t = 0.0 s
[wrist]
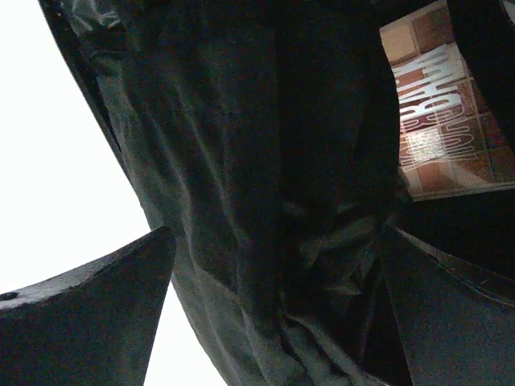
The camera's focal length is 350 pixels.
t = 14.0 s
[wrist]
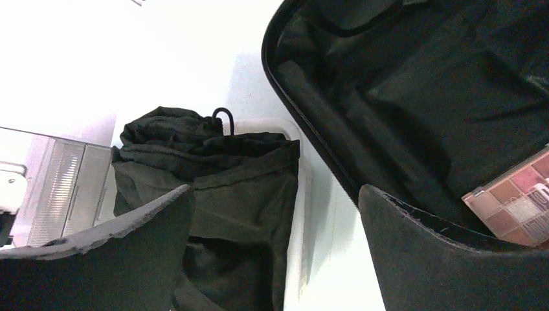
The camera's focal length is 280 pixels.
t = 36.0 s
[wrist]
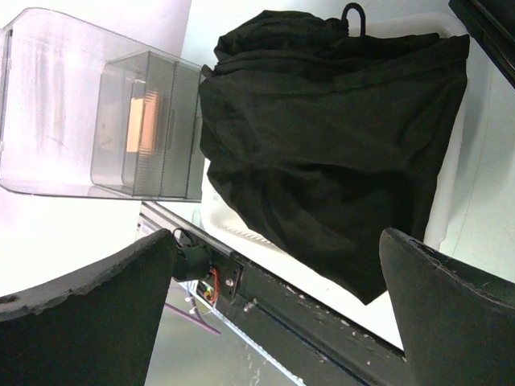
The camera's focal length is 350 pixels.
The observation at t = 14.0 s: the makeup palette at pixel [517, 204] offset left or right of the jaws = 21.7 centimeters to the right
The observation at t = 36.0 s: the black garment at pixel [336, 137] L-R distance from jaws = 5.6 centimeters to the right
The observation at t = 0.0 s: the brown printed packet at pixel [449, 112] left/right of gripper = right
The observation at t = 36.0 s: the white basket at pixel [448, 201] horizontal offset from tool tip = 14.7 centimeters to the right
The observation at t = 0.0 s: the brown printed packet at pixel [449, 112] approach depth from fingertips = 6.7 centimeters
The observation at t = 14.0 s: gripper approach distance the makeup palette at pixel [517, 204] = 4.2 centimeters
